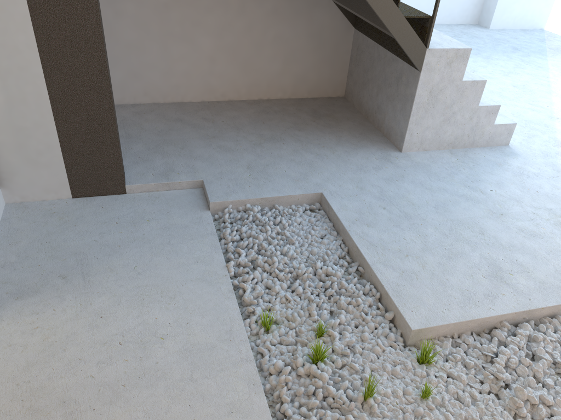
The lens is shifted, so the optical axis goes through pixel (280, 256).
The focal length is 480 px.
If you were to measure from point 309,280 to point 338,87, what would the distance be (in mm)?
2498

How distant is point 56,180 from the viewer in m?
2.80

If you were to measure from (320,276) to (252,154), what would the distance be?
125 centimetres

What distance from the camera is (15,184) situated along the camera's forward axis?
9.01 feet

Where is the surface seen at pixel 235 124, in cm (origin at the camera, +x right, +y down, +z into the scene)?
(-35, -101, 375)

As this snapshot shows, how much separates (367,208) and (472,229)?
61 centimetres

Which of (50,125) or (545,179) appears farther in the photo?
(545,179)

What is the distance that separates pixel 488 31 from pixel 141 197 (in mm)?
6211

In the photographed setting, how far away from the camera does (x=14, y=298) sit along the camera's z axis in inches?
86.7

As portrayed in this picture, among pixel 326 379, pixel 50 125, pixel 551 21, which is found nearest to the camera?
pixel 326 379

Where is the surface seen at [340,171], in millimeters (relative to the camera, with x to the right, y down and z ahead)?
(404, -569, 3260)

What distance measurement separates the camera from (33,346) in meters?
1.99

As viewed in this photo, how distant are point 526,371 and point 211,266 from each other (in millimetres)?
1531

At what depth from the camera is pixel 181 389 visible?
1.88m

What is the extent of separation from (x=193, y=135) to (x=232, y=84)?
802mm

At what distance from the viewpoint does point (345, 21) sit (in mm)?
3997

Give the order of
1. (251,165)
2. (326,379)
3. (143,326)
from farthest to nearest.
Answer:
1. (251,165)
2. (143,326)
3. (326,379)

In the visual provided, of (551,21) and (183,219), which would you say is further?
(551,21)

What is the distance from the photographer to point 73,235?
8.55ft

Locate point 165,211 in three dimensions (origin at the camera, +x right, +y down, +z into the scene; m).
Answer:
(-0.68, -0.26, 2.85)

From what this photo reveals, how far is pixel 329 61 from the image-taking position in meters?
4.17

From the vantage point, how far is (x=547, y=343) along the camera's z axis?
2212 mm

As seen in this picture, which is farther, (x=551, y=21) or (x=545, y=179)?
(x=551, y=21)
